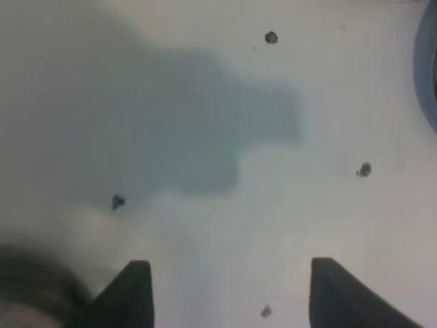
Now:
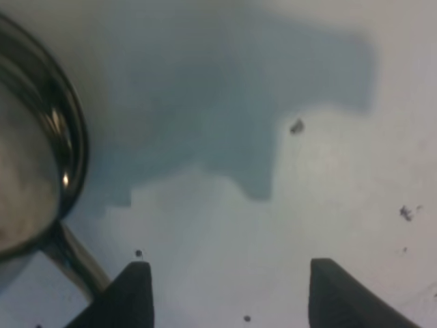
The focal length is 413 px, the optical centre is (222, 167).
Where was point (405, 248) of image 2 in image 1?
out of view
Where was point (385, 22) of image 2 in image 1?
[319, 224]
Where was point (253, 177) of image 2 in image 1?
out of view
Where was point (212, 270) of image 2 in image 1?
out of view
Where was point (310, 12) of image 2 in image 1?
[265, 220]
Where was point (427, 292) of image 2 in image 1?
out of view
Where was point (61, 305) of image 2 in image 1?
out of view
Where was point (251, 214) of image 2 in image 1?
out of view
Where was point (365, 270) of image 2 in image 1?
out of view
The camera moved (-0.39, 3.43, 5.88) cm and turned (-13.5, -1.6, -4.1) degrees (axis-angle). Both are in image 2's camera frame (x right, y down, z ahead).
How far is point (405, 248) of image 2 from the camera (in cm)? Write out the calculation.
In image 1: out of view, so can't triangulate
Estimated depth ≈ 18.1 cm
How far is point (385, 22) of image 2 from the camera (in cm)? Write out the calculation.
In image 1: (319, 224)
Lens distortion: small
Corrected for the turn = (319, 224) rotated by (13.5, 1.6, 4.1) degrees = (330, 134)
Shift in y = 134 - 22 = 112 px
Pixels from centre = 134 - 167 = -33 px
Depth = (focal length · move down - pixels from centre · move ahead) / shift = (413 · 3.43 - (-33) · 5.88) / 112 = (1416.59 - (-194.04)) / 112 = 1610.63 / 112 = 14.4 cm
